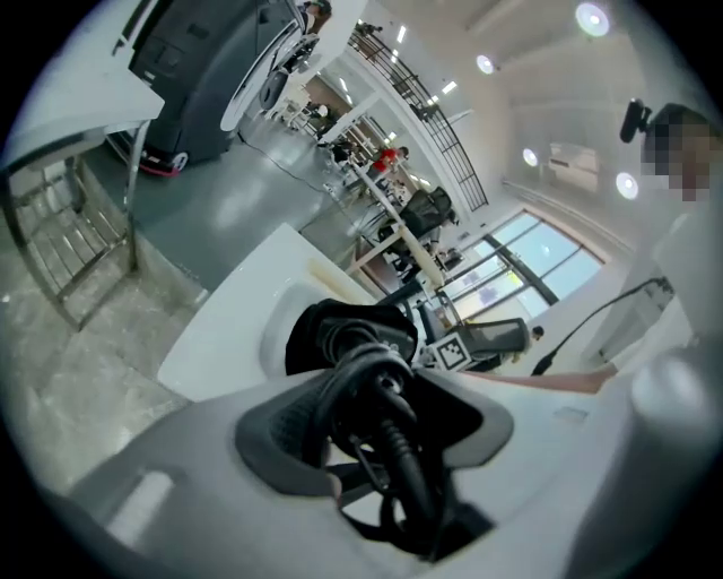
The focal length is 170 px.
I want to know how far point <473, 258> is from the camera. 5.10 m
how far point <507, 184> from point <528, 309> 4.77 m
Please estimate how far point <498, 251> lies from point <513, 269>. 0.84 m
Compare point <528, 309> with point <425, 242>: which one is closer to the camera? point <425, 242>
Depth estimate for point <513, 269>, please. 3.99 m
Give an estimate of the distance between point <473, 258> and point <425, 242>. 4.29 m
Assess if point <507, 184> is at a larger distance from the camera than point <328, 130>. Return a boolean. true
what depth is point <498, 251> at 4.56 m
